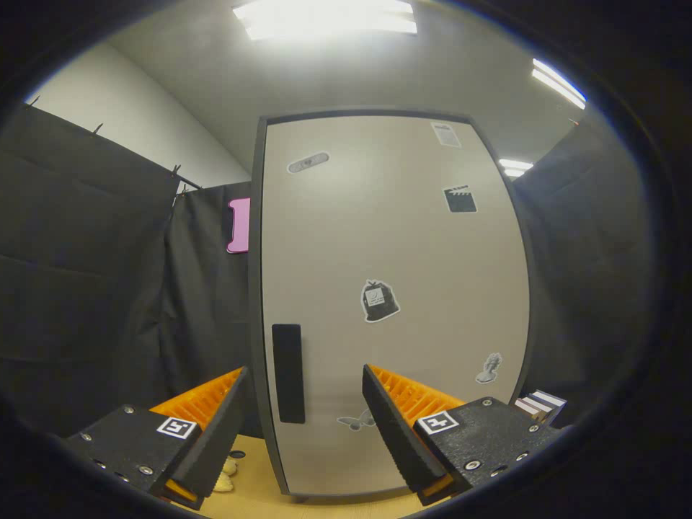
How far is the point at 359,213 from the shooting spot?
28.2cm

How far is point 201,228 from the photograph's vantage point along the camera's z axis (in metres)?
1.007

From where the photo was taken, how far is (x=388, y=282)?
0.264 meters

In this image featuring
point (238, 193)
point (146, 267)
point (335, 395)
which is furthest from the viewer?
point (238, 193)

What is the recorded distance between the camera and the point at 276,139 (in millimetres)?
316

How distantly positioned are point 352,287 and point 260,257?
118 millimetres

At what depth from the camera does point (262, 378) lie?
23.7 cm

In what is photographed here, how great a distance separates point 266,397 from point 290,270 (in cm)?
18.6

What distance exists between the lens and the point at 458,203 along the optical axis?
28.0cm

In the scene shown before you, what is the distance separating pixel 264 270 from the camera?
0.270 metres

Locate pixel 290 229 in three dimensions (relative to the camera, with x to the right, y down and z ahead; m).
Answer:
(-0.066, -0.042, 0.280)

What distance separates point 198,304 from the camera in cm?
89.2

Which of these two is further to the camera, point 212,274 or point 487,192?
point 212,274

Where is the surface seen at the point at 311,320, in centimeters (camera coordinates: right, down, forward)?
(-3.8, 7.9, 25.6)

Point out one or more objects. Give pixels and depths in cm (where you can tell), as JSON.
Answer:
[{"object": "wooden table", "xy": [253, 497]}, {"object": "cabinet door", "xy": [393, 303], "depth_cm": 25.9}]

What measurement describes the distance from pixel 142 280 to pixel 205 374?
1.929 ft

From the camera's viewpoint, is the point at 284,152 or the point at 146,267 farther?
the point at 146,267

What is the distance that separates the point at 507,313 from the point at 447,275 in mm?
110
